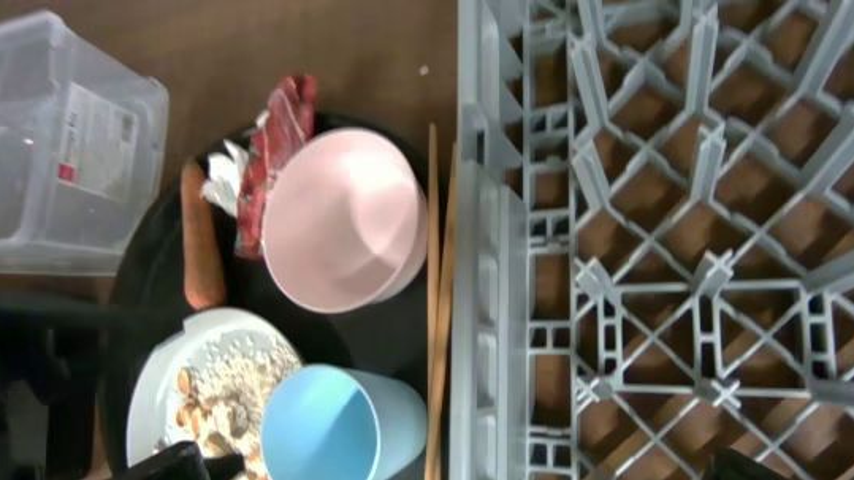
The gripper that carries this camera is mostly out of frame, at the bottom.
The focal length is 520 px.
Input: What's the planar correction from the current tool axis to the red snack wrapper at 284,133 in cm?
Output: 12.1 centimeters left and 1.5 centimeters up
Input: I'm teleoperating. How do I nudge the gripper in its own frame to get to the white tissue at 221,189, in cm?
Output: 18.5 centimeters left, 3.1 centimeters down and 33.5 centimeters forward
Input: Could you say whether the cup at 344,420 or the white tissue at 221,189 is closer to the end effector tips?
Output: The cup
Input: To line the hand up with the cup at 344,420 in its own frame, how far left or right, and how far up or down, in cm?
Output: 6.5 centimeters left and 14.0 centimeters down
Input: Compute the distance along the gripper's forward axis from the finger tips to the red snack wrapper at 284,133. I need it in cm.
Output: Around 31.4 centimeters
